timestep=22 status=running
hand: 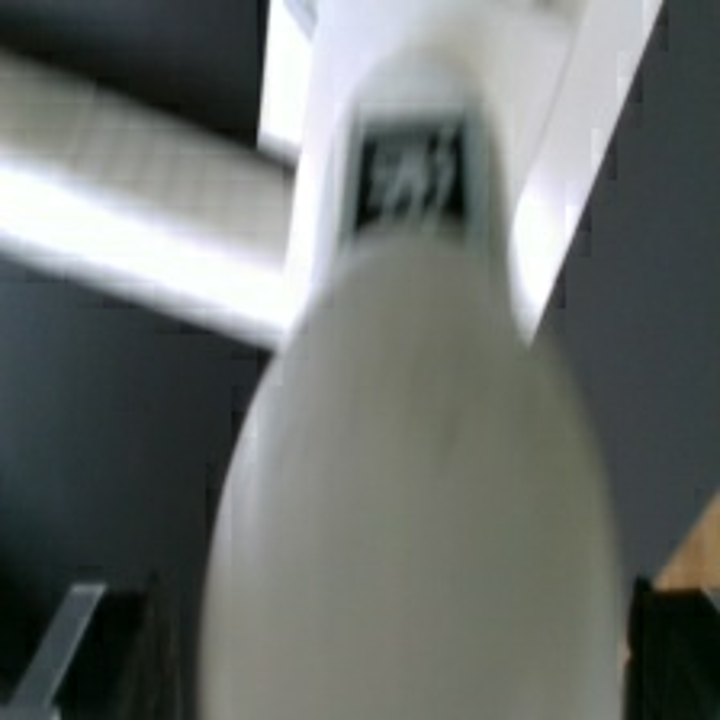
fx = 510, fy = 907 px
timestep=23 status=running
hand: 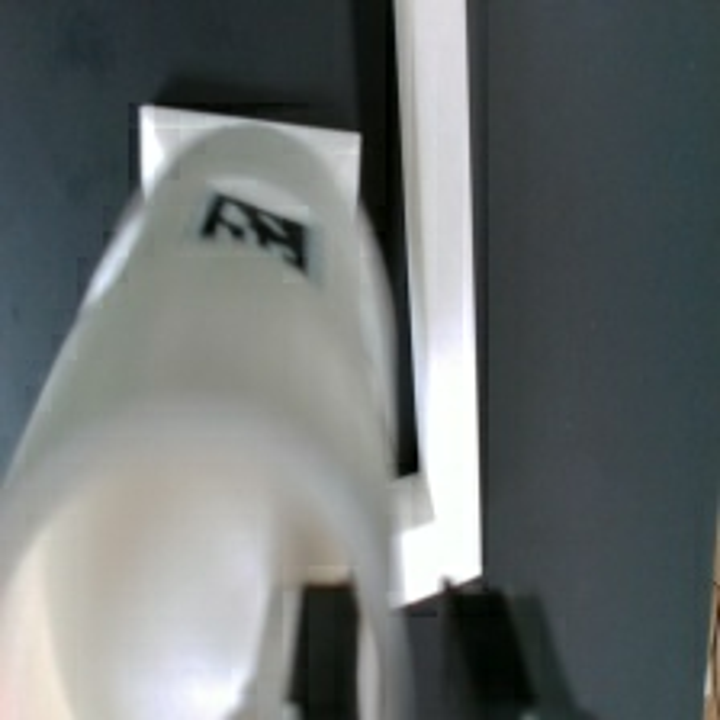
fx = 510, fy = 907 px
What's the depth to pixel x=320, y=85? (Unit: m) 0.212
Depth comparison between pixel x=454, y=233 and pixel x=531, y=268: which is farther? pixel x=531, y=268
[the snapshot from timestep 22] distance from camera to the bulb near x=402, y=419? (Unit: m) 0.072
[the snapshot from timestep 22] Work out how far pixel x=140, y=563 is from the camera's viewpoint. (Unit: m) 0.319
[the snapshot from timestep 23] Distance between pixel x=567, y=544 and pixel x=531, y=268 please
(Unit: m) 0.088
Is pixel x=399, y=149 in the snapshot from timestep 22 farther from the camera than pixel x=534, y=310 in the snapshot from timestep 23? No.
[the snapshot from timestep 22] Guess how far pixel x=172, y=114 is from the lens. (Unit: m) 0.194
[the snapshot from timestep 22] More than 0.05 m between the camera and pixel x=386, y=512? Yes.
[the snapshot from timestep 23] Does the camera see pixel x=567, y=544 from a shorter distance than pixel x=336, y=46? No.
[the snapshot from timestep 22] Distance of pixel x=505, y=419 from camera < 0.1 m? Yes.
